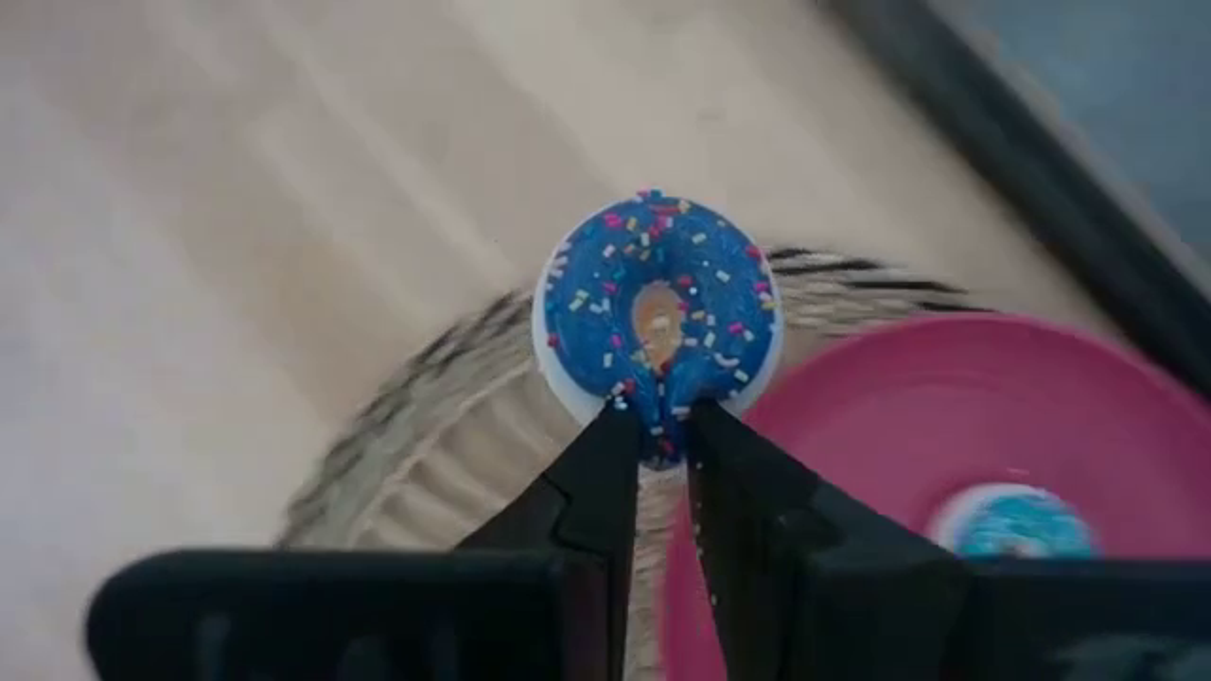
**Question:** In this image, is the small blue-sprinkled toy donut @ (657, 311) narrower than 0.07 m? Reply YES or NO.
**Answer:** YES

